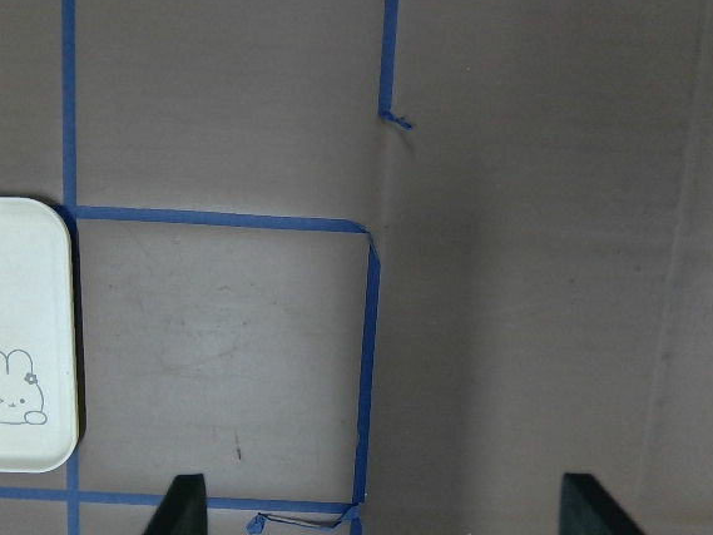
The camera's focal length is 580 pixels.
Camera distance of point (429, 174)? Answer in meters.
=> 0.453 m
Depth estimate for point (384, 59), please. Answer in meters.
=> 0.440 m
Estimate the distance between the camera and point (624, 427). Answer in meters.
=> 0.487 m
What's the camera's distance to point (437, 496)? Answer in meters.
=> 0.491 m
Work out how far point (684, 75) is from the camera's viewpoint. Answer in meters.
=> 0.450 m
distance from camera to point (485, 521)? Answer in meters.
=> 0.495 m
what is distance of point (442, 233) to the camera
Answer in meters.
=> 0.460 m
